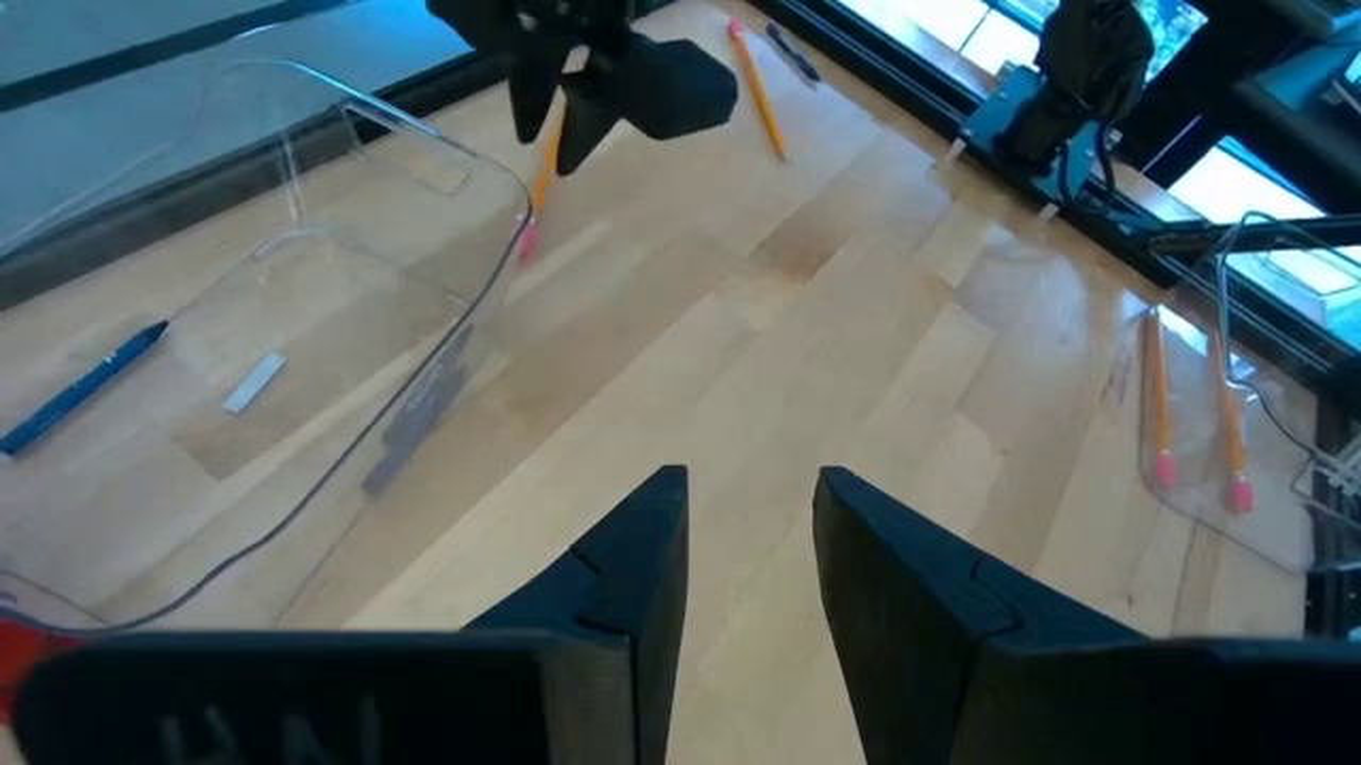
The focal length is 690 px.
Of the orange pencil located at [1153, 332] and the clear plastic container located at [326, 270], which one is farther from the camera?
The orange pencil.

